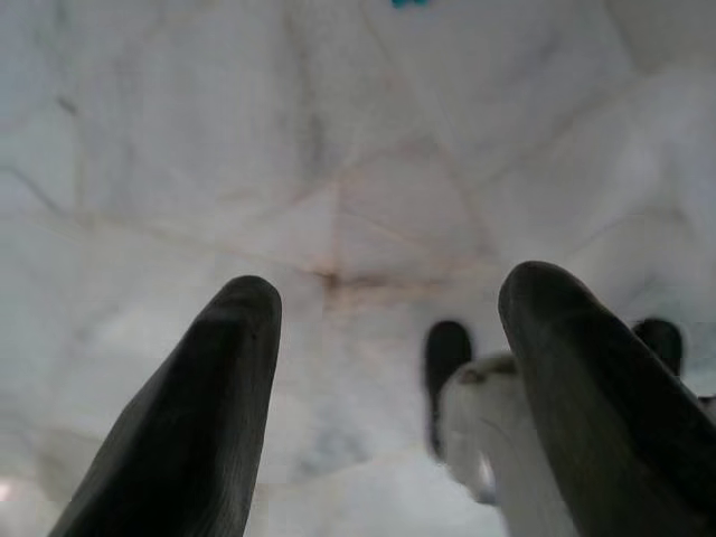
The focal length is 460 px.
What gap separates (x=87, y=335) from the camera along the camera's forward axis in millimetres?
672

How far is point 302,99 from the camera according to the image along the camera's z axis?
24.89 inches

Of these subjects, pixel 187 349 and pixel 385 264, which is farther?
pixel 385 264

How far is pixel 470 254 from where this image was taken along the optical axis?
625 millimetres

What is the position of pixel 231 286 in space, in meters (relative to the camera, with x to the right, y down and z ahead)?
(-0.026, 0.004, 0.089)

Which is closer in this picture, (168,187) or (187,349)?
(187,349)

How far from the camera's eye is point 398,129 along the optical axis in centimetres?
62.5

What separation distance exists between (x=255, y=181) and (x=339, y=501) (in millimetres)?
466

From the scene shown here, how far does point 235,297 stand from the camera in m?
0.083

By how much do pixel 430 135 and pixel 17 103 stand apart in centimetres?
63.6

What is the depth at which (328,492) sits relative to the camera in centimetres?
64.2

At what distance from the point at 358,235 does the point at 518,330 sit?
0.545 meters

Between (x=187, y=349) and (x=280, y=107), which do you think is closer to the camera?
(x=187, y=349)

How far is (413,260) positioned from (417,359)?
138 mm

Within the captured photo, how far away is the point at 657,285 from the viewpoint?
2.031ft

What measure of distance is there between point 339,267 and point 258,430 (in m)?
0.556

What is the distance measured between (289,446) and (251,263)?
26.5cm

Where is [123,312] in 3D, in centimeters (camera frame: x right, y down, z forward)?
(-34.8, 6.6, 66.3)

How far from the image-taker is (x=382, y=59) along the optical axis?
0.624 meters

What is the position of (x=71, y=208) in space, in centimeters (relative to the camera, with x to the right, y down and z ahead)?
(-43.4, -8.8, 67.6)

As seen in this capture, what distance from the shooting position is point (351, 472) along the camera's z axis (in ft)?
2.099
